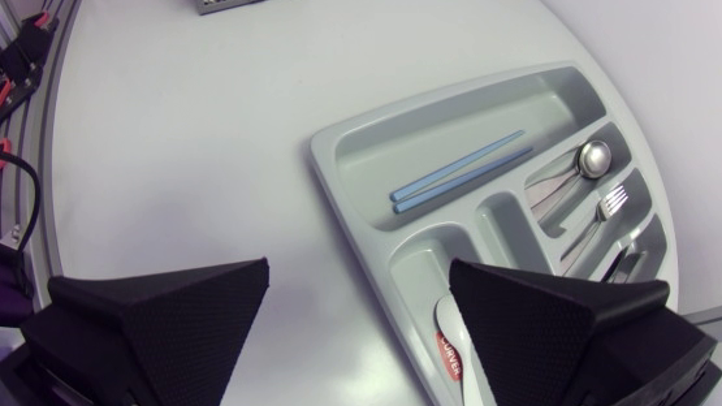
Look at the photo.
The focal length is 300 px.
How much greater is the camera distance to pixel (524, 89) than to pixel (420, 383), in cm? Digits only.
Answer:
8.5
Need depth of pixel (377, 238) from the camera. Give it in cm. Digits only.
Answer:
17.8
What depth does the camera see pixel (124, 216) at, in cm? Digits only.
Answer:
17.7
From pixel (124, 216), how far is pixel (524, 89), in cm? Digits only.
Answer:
39.8
